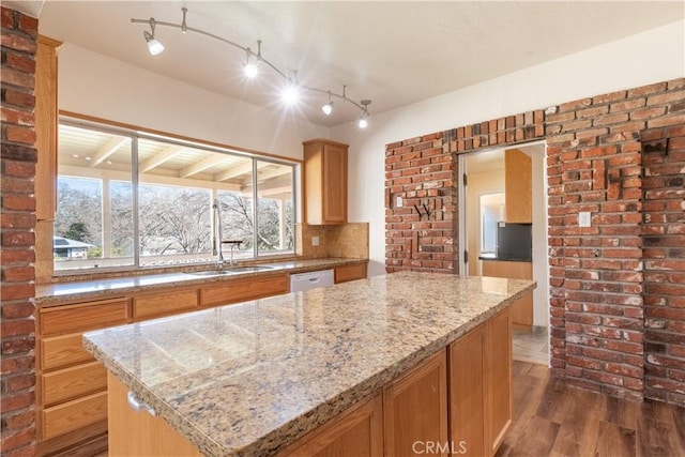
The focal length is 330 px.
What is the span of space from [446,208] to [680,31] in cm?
202

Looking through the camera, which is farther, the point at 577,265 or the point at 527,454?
the point at 577,265

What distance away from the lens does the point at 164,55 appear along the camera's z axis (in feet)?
8.38

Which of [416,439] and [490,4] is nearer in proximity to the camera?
[416,439]

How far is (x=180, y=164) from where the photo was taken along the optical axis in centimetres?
312

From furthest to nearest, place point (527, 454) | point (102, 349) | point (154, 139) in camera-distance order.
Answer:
1. point (154, 139)
2. point (527, 454)
3. point (102, 349)

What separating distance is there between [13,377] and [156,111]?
2.24 m

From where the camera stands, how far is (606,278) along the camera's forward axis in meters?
2.38

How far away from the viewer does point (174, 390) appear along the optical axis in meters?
0.70

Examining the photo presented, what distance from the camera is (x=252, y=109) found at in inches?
140

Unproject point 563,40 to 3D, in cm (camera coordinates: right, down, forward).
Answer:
(164, -140, 244)

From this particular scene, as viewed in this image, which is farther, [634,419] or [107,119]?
[107,119]

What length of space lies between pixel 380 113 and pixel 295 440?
376 centimetres

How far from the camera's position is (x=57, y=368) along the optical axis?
1.91 metres

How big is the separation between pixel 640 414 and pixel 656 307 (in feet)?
2.38

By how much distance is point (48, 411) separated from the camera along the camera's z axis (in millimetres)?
1868

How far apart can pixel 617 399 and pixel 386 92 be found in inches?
123

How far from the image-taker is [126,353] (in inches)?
36.3

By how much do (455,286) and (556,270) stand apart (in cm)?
133

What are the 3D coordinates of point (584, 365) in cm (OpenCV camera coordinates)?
(182, 103, 245)

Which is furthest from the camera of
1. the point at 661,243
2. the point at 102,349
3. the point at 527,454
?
the point at 661,243

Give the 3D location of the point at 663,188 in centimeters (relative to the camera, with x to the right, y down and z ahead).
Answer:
(224, -28, 228)

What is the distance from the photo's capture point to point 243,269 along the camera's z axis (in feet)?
10.6
